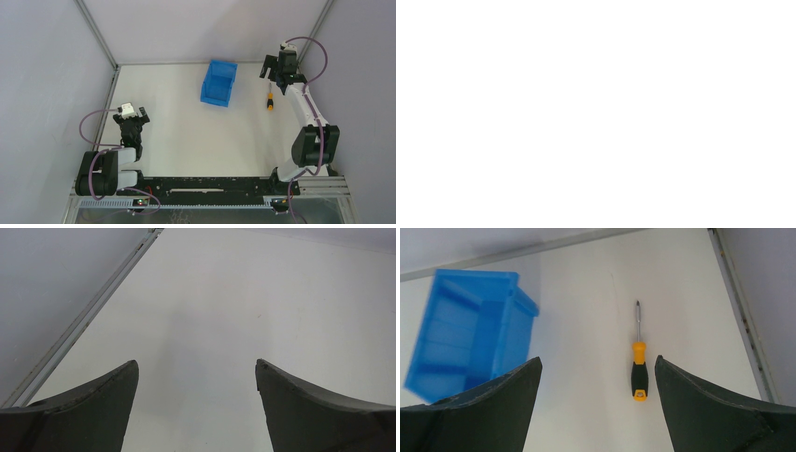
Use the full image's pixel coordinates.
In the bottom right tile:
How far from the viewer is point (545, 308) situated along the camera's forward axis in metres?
0.431

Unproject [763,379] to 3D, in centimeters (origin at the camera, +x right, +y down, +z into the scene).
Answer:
(32.3, 7.9, 39.4)

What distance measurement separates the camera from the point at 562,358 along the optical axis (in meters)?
0.406

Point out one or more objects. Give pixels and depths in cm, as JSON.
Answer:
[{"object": "bin", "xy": [510, 333], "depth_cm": 33.0}, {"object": "screwdriver", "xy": [639, 368], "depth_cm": 36.4}]

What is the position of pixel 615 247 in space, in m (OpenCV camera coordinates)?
(0.034, -0.204, 0.444)

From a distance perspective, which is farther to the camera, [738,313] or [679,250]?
[679,250]

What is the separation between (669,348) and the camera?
1.282 feet

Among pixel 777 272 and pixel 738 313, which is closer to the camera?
pixel 777 272

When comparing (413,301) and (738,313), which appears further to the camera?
(413,301)

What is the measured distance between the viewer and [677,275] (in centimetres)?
41.8

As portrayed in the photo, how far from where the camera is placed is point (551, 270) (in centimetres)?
44.8

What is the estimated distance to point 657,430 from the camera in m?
0.365

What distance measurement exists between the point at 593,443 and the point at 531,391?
0.963 ft

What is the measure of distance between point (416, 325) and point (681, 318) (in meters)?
0.585

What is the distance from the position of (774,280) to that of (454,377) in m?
0.616

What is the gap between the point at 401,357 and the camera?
1.456ft

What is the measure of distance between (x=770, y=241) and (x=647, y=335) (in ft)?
0.860

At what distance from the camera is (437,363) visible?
348mm
